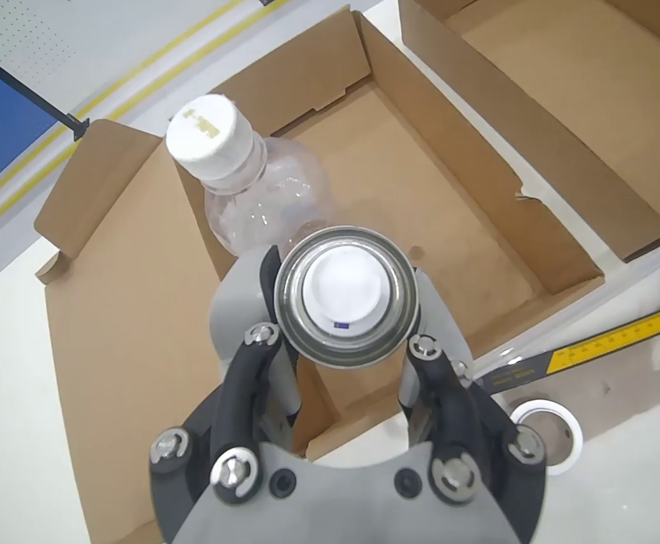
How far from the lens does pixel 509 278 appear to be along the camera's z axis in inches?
9.16

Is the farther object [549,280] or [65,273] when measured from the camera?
[65,273]

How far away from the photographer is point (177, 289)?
0.834 ft

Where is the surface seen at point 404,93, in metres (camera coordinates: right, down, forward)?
(0.069, -0.165, 0.269)

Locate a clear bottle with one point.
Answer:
(251, 204)

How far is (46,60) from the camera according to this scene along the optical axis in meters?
1.557

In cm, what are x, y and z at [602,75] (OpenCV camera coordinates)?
(26.0, -18.9, 25.3)

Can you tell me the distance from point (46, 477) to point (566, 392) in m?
0.513

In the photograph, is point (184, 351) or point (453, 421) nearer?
point (453, 421)

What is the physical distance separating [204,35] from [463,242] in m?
2.259

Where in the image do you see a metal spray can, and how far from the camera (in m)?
(345, 285), 0.101 m

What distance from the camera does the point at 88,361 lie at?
1.023ft

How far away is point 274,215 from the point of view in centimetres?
14.2

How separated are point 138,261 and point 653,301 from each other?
17.25 inches

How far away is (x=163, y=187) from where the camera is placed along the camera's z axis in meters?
0.283

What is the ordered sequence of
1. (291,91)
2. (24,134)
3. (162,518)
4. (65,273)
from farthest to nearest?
(24,134) → (65,273) → (291,91) → (162,518)

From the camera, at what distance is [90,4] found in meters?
1.457

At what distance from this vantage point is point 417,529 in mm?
52

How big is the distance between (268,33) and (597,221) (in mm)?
2009
